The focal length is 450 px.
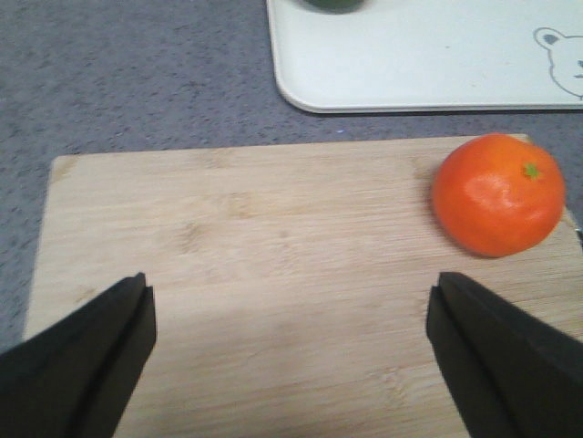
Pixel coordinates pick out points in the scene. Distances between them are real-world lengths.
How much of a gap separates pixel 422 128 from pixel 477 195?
114mm

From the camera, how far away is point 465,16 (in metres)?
0.43

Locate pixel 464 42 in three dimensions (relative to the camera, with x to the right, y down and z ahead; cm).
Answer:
(15.6, -14.1, 40.8)

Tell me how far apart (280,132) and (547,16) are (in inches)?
12.50

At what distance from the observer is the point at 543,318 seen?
0.852 ft

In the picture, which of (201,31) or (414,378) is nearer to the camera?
(414,378)

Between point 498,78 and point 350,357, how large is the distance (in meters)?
0.28

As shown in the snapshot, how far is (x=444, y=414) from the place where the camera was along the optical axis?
0.23m

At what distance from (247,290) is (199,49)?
21.5 centimetres

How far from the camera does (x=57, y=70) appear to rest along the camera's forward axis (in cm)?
33.3

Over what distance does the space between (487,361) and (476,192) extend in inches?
6.92

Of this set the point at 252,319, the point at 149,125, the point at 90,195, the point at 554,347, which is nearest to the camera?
the point at 554,347

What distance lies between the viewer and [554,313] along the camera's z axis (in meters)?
0.26

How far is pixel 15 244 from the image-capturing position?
25.9 cm

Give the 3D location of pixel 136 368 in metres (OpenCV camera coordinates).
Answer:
(-0.036, 0.040, 0.105)

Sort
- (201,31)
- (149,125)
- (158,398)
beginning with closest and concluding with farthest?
(158,398) → (149,125) → (201,31)

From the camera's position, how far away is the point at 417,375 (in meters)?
0.23

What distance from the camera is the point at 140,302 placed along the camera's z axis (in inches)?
4.27

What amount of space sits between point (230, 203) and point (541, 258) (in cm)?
19.7

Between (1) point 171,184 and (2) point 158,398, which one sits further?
(1) point 171,184

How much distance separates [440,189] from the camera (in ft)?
0.88

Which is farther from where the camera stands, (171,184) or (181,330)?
(171,184)

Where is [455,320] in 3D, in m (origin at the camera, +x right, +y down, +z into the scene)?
(0.037, 0.028, 0.102)
